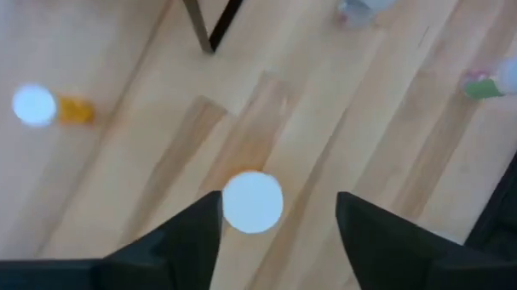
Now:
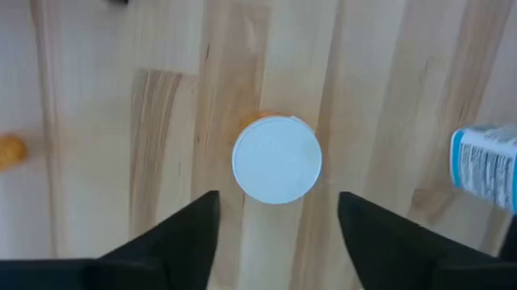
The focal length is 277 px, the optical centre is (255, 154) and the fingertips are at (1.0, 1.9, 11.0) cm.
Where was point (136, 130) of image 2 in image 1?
[178, 135]
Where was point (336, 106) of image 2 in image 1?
[320, 177]
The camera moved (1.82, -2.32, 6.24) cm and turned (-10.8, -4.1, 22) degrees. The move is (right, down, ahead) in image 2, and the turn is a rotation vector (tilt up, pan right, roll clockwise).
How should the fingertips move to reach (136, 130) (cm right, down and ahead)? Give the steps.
In image 1: (178, 135)
Lens distortion: small
Corrected for the turn = (178, 135) rotated by (10.8, 4.1, -22) degrees = (186, 110)
Parallax in x = 186 - 136 = 50 px
Pixels from centre = 186 - 255 = -69 px
Depth = (focal length × move right - pixels from centre × move ahead) / parallax = (277 × 1.82 - (-69) × 6.24) / 50 = (504.14 - (-430.56)) / 50 = 934.7 / 50 = 18.7 cm
Right of the camera = (x - centre x) × depth / focal length = (136 - 255) × 18.7 / 277 = -8.0 cm
Down from the camera = (y - centre y) × depth / focal length = (130 - 154) × 18.7 / 277 = -1.6 cm
From the fingertips = (right, down, depth) - fingertips = (-8.0, -1.6, 18.7) - (1.0, 1.9, 11.0) = (-9.0, -3.5, 7.7) cm
Would closing now pinch that exact spot? no
